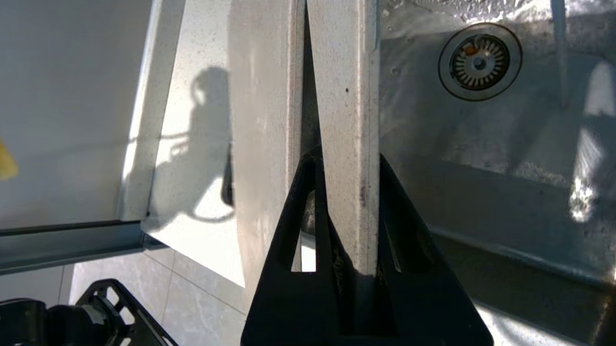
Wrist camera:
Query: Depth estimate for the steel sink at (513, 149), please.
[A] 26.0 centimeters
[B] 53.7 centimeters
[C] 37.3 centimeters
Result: B
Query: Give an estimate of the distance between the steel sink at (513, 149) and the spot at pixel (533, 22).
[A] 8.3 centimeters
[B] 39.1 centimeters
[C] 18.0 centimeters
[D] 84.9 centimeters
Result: C
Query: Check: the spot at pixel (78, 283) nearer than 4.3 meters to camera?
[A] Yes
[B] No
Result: A
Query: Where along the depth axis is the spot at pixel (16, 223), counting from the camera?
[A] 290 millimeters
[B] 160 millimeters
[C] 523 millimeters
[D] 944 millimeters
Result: C
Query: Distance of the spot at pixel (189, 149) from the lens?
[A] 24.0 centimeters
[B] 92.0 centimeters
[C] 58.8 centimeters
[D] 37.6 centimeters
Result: C
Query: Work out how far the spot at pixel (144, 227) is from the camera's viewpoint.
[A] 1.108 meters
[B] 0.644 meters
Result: B
